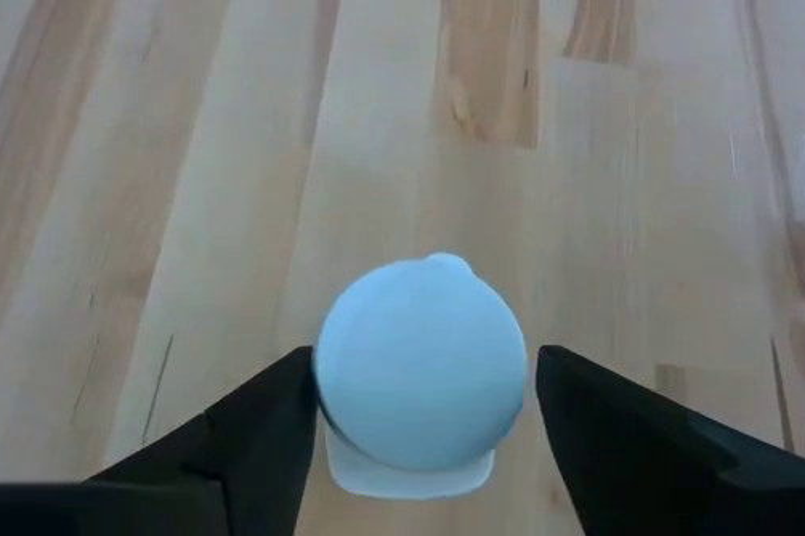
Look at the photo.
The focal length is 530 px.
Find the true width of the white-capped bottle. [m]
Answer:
0.038 m
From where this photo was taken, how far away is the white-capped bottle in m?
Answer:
0.091 m
